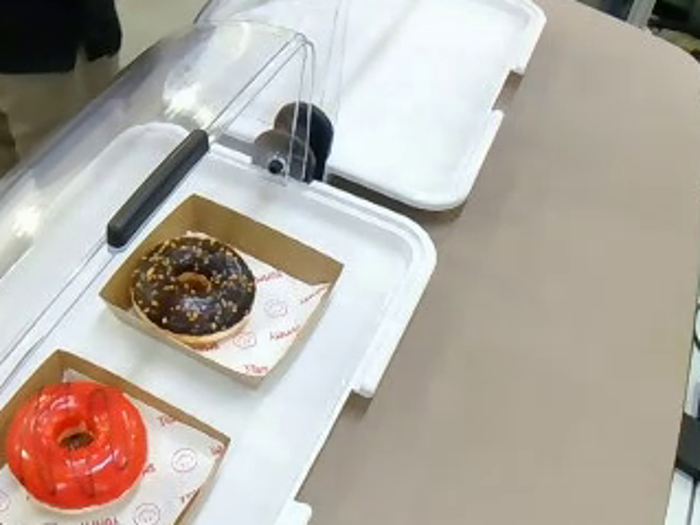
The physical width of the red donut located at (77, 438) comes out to 3.6 in.
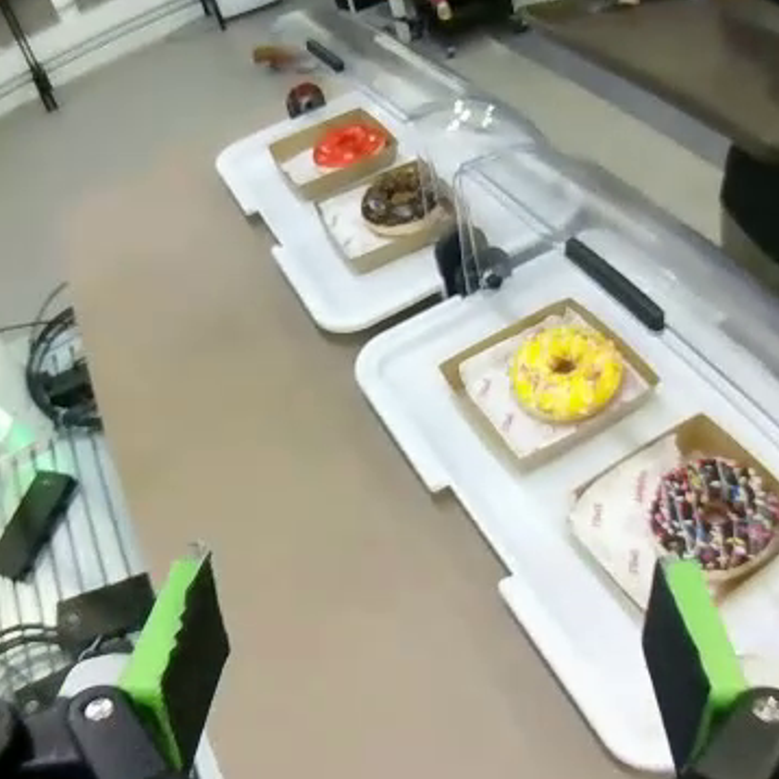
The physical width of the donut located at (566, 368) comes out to 3.8 in.
